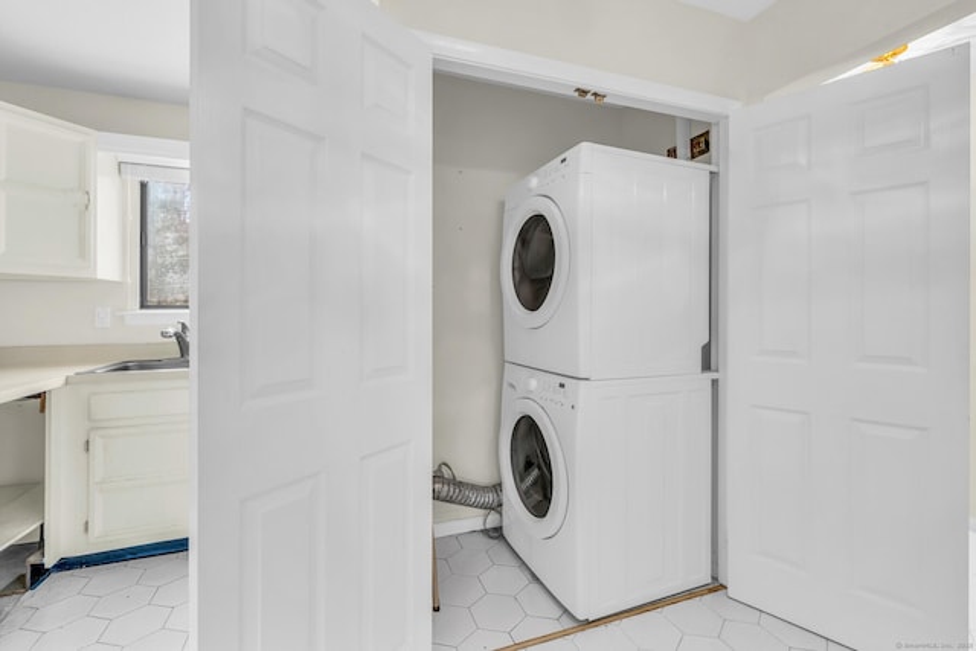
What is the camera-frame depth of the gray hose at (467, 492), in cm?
228.9
